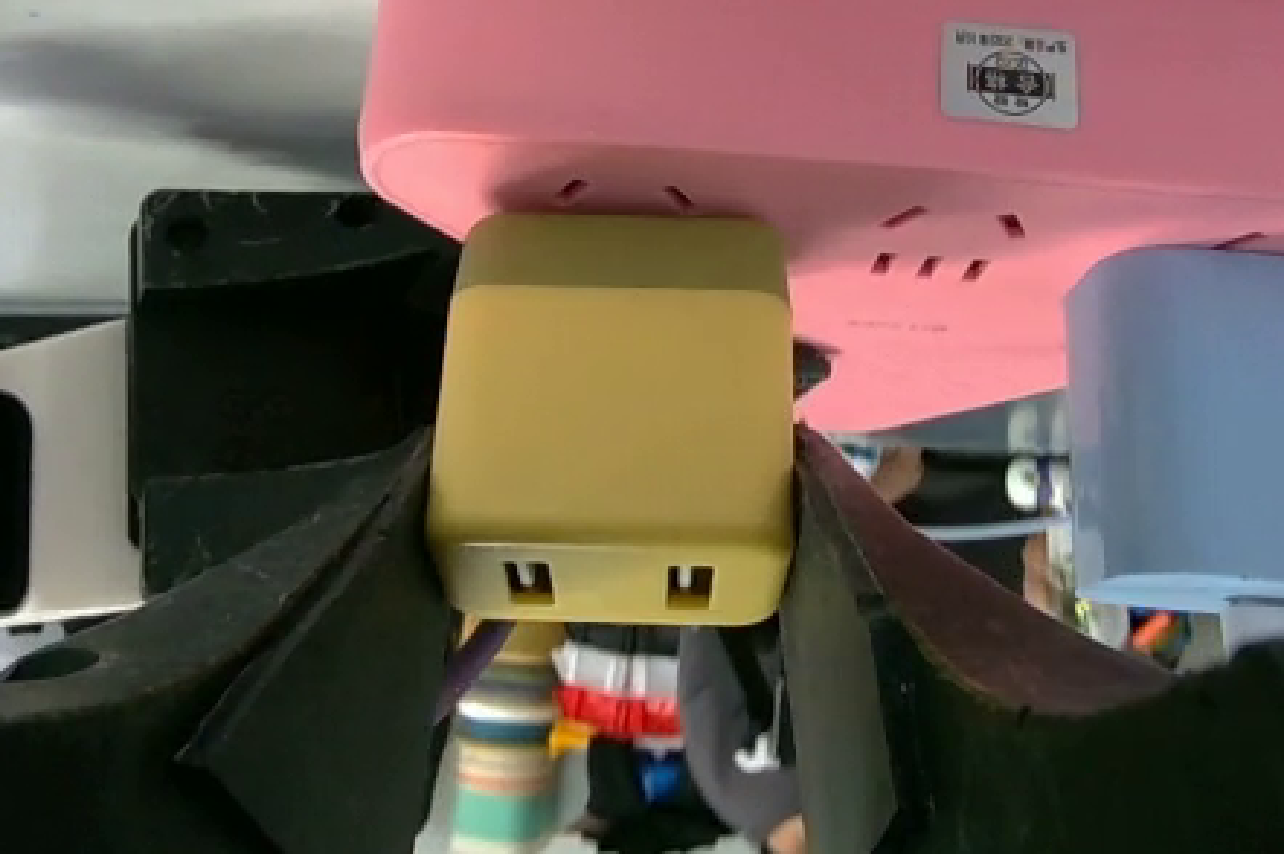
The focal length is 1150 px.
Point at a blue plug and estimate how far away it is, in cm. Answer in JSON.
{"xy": [1259, 425], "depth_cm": 14.1}
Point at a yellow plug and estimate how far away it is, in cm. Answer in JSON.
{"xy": [611, 413], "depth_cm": 12.7}
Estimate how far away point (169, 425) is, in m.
0.21
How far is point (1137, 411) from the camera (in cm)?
14.5
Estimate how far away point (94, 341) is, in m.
0.23
